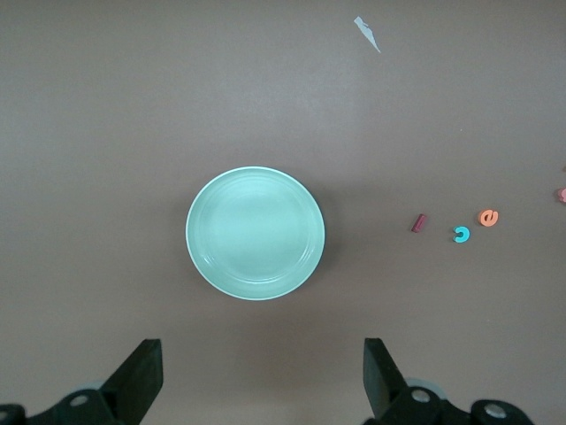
For the TCP to aim directly at the green plate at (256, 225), the required in-plane correction is 3.3 centimeters to the left and 1.9 centimeters up.
The side offset from the fingertips to the paper scrap works out to 11.3 centimeters to the right.
Ignoring sideways offset, the paper scrap is ahead of the fingertips along the tool axis by 31.6 centimeters.
To be level with the green plate, the gripper must still advance 34.4 centimeters.
